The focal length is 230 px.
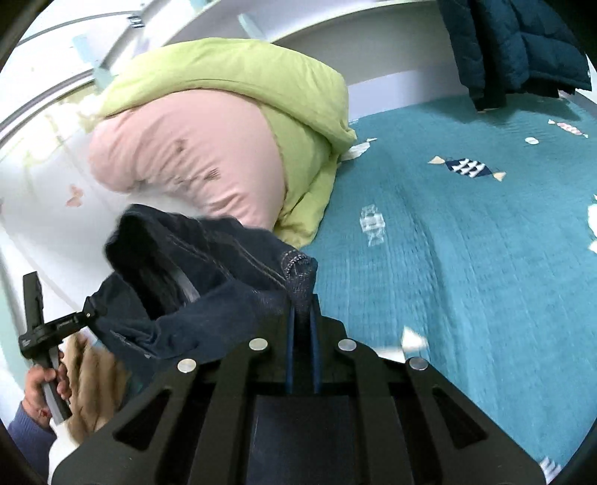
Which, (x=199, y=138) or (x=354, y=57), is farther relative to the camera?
(x=354, y=57)

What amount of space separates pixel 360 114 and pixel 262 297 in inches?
30.67

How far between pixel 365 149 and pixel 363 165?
0.274 feet

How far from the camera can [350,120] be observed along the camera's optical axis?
743 millimetres

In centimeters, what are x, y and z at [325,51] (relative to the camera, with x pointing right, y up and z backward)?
(9.5, 60.6, -55.9)

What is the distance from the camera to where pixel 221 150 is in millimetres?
310

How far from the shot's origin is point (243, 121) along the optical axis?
31.5 centimetres

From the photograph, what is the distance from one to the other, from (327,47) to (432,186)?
0.563 meters

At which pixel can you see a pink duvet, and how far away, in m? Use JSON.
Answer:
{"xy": [187, 157], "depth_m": 0.308}

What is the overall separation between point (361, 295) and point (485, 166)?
374mm

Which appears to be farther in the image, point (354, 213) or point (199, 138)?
point (354, 213)

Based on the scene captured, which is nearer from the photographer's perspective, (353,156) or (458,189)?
(458,189)

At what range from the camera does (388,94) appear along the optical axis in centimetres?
63.6

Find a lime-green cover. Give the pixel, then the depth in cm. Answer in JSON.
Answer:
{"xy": [243, 75], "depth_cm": 30.7}

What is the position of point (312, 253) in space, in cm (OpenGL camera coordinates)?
(2.8, -2.2, -40.4)

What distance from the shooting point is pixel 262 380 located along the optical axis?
64 mm

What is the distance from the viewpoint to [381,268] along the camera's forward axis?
327 mm

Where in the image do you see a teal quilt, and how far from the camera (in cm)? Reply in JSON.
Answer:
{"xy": [466, 261], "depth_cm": 26.4}

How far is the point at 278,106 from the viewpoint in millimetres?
340

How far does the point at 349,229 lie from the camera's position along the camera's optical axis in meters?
0.403
